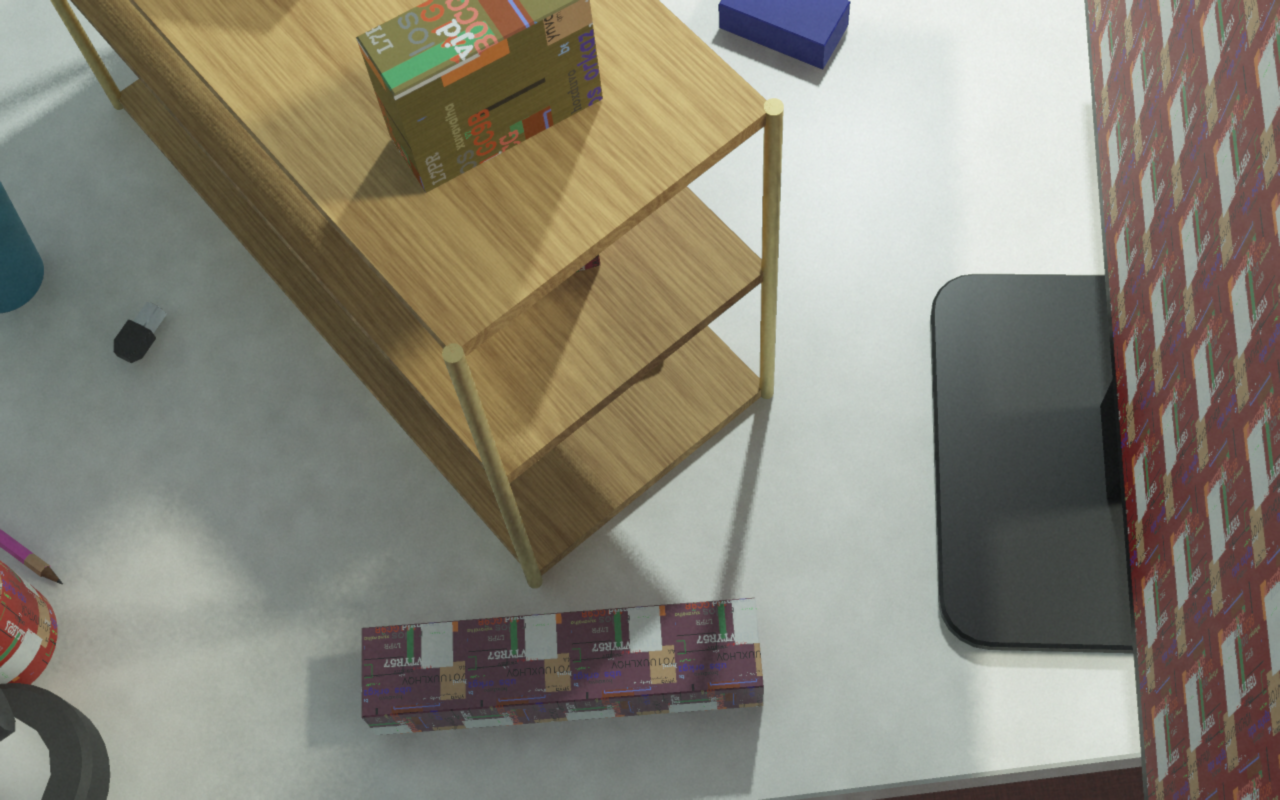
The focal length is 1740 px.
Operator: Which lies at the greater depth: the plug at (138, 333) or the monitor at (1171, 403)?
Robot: plug
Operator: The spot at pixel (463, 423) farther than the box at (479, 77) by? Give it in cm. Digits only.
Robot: 15.6
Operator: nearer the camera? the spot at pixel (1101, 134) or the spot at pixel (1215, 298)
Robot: spot at pixel (1215, 298)
